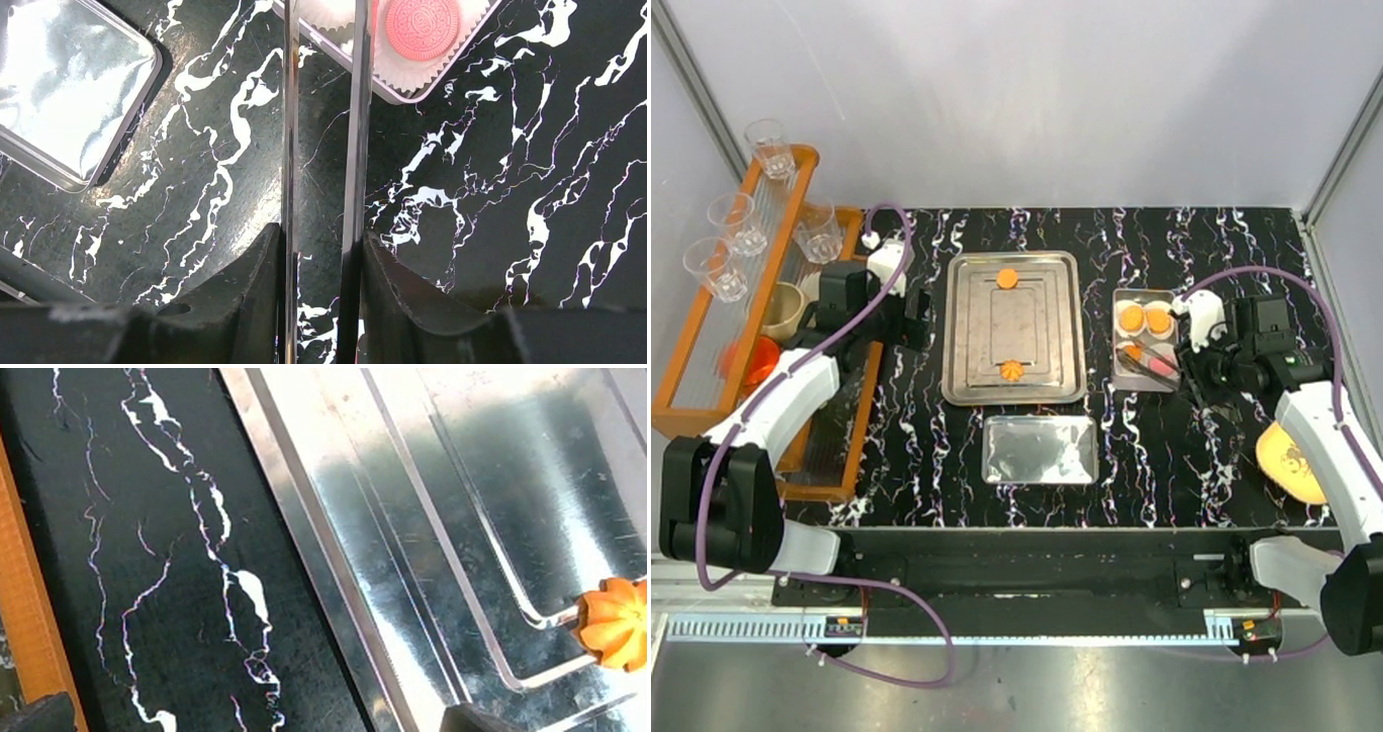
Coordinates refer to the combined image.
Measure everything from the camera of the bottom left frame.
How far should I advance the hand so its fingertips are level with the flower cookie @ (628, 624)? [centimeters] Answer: 10.1 cm
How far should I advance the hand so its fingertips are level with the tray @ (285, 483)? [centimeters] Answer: 16.1 cm
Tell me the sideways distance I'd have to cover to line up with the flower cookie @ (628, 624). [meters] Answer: 0.158 m right
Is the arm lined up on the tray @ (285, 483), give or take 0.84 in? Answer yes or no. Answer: No
